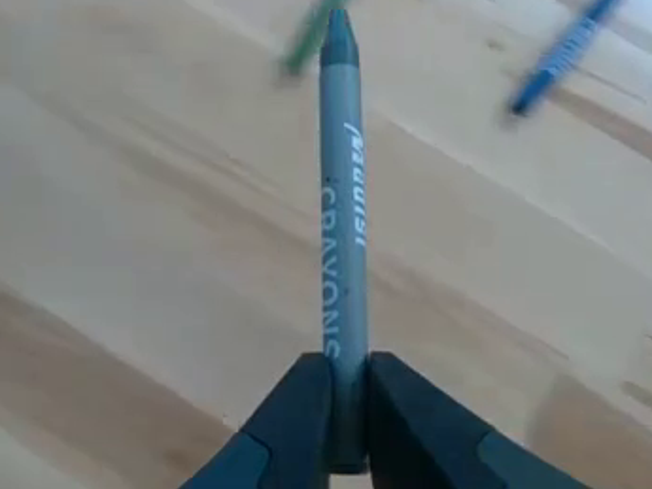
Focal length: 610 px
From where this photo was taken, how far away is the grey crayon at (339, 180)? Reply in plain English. Close to 4.1 inches.
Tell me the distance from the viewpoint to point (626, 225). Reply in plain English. It's 9.7 inches away.
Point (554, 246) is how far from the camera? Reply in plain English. Point (554, 246) sits about 9.5 inches away.
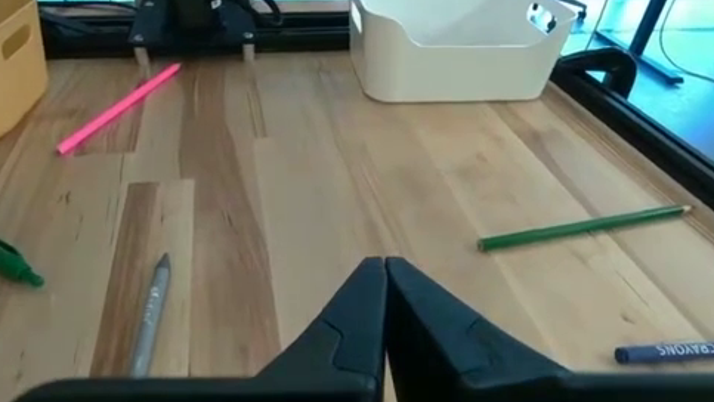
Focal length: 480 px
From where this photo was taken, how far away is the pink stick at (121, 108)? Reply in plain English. Close to 15.4 inches.
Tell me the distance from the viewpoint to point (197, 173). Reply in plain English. It's 13.3 inches away.
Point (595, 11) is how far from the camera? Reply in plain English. Point (595, 11) sits about 129.8 inches away.
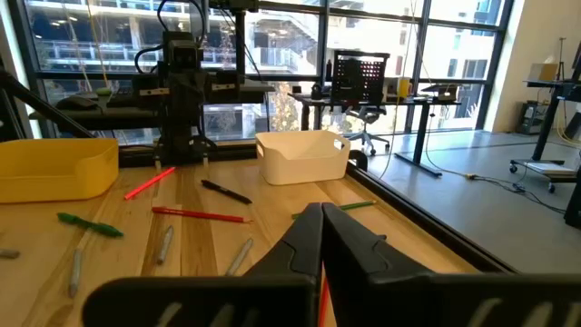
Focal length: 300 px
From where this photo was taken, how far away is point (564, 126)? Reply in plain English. Close to 144.5 inches.
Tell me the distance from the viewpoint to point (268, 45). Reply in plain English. It's 137.0 inches away.
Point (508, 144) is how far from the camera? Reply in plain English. Point (508, 144) sits about 162.2 inches away.
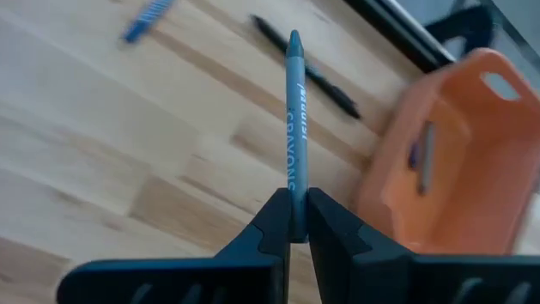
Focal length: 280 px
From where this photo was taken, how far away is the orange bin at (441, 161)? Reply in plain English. Close to 13.4 inches.
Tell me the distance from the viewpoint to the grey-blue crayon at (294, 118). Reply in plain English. It's 3.9 inches away.
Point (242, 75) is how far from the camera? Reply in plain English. Point (242, 75) sits about 9.9 inches away.
